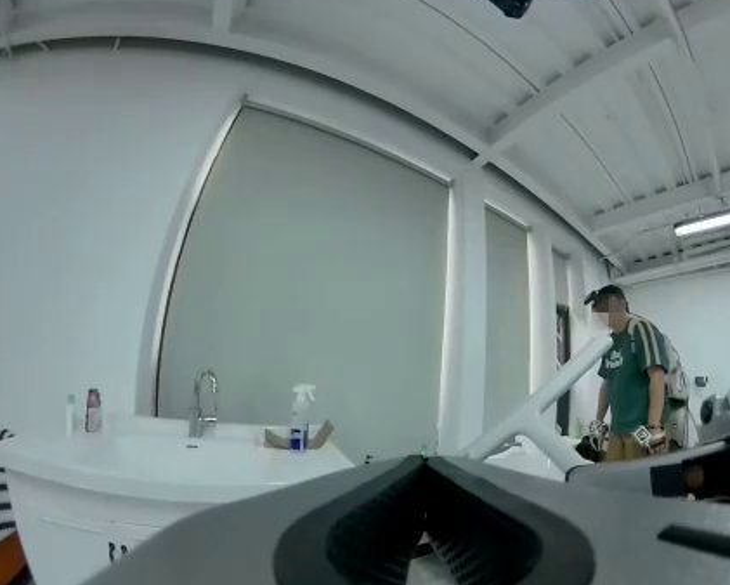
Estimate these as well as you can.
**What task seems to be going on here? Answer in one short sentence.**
It isn't clear, but a person with devices on their hands seems to be working in a room with a sink.

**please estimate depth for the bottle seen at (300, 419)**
Close to 0.86 meters.

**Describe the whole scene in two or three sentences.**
A wide-angle view shows a bright room with white walls, covered windows and a white beamed ceiling. On the left is a white sink counter with a chrome faucet, a spray bottle and a few small containers. On the right, a person in a green shirt and dark cap stands looking down, with part of a dark gripper in the foreground.

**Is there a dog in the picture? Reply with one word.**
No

